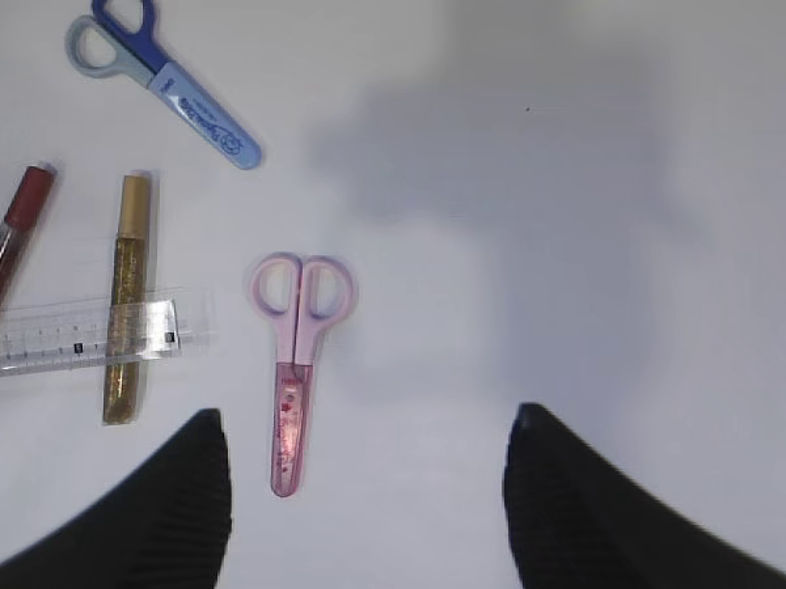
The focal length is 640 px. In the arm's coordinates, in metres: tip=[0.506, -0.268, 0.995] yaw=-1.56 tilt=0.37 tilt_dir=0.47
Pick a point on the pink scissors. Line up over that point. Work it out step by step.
Pink scissors: pixel (292, 378)
Spot straight below the gripper: (425, 301)
Offset right in the image ≈ -0.066 m
Offset up in the image ≈ -0.039 m
Image right, in the arm's axes = (cos(yaw), sin(yaw)) = (cos(-1.56), sin(-1.56)) = (0.011, -1.000)
Image up, in the arm's axes = (-sin(yaw), cos(yaw)) = (1.000, 0.011)
Move = offset right × image right + offset up × image up = -0.066 × (0.011, -1.000) + (-0.039) × (1.000, 0.011) = (-0.040, 0.066) m
Target = tip + move = (0.506, -0.268) + (-0.040, 0.066) = (0.466, -0.202) m
Length of the move = √((-0.040)² + 0.066²) = 0.077 m
Already lined up (within 0.02 m)? 0.077 ≥ 0.02, so no
